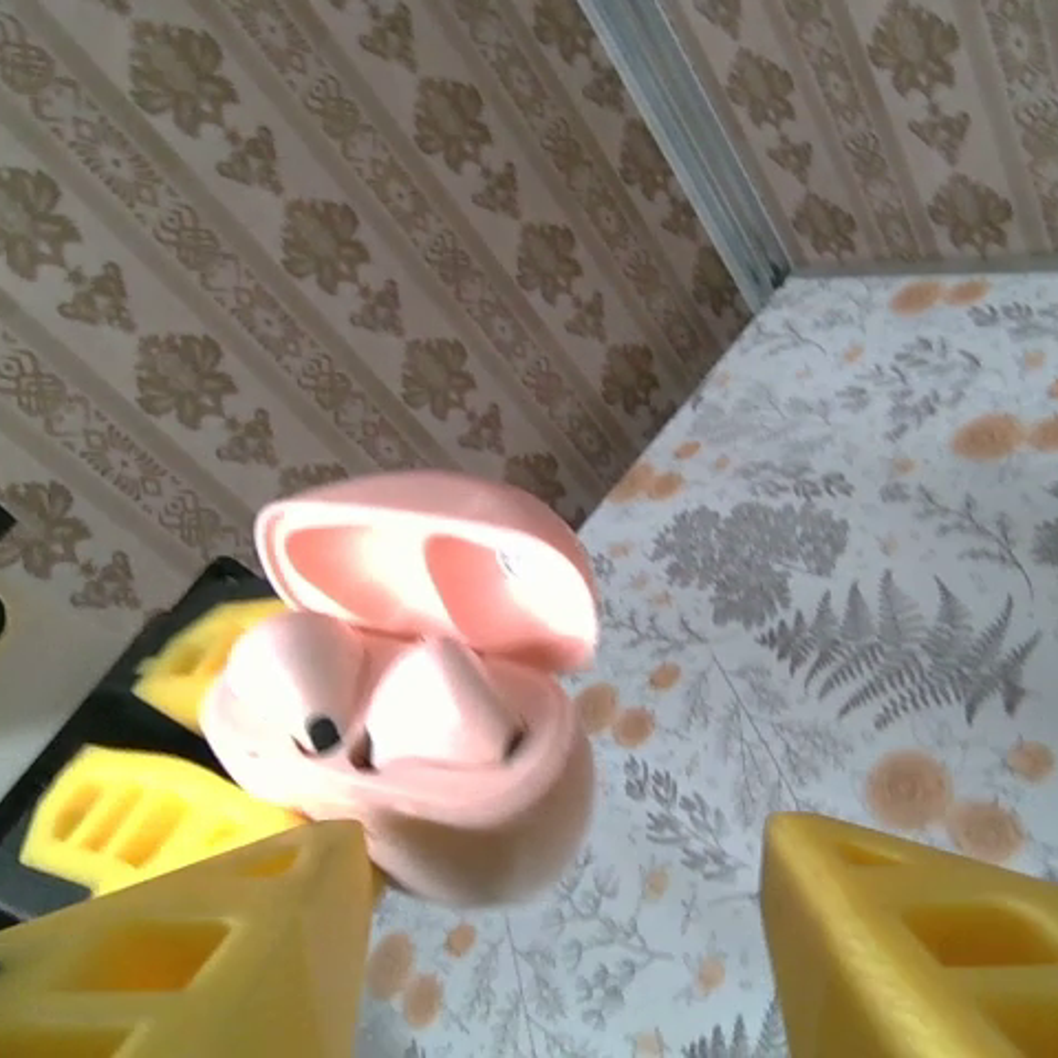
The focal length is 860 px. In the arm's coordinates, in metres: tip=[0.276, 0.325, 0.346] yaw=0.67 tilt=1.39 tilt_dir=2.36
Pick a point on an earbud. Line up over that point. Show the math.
Earbud: at (439, 710)
Where the gripper would land: (566, 856)
Offset right in the image ≈ -0.001 m
Offset up in the image ≈ 0.006 m
Image right, in the arm's axes = (cos(yaw), sin(yaw)) = (cos(0.67), sin(0.67)) = (0.784, 0.621)
Image up, in the arm's axes = (-sin(yaw), cos(yaw)) = (-0.621, 0.784)
Move = offset right × image right + offset up × image up = -0.001 × (0.784, 0.621) + 0.006 × (-0.621, 0.784) = (-0.005, 0.004) m
New position = tip + move = (0.276, 0.325) + (-0.005, 0.004) = (0.271, 0.329) m
Length of the move = √((-0.005)² + 0.004²) = 0.006 m
Already lined up (within 0.02 m)? 0.006 < 0.02, so yes
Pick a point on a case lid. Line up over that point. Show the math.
Case lid: at (413, 552)
Where the gripper would land: (566, 856)
Offset right in the image ≈ -0.002 m
Offset up in the image ≈ 0.026 m
Image right, in the arm's axes = (cos(yaw), sin(yaw)) = (cos(0.67), sin(0.67)) = (0.784, 0.621)
Image up, in the arm's axes = (-sin(yaw), cos(yaw)) = (-0.621, 0.784)
Move = offset right × image right + offset up × image up = -0.002 × (0.784, 0.621) + 0.026 × (-0.621, 0.784) = (-0.018, 0.019) m
New position = tip + move = (0.276, 0.325) + (-0.018, 0.019) = (0.258, 0.344) m
Length of the move = √((-0.018)² + 0.019²) = 0.026 m
Already lined up (within 0.02 m)? 0.026 ≥ 0.02, so no
